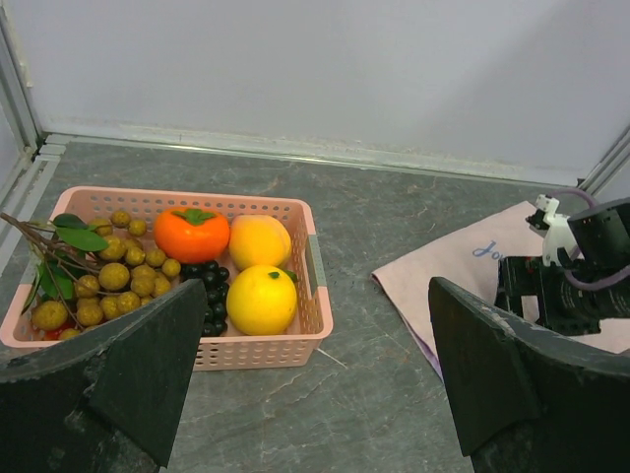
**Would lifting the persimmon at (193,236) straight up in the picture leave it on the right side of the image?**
no

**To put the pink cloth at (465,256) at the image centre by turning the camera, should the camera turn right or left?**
right

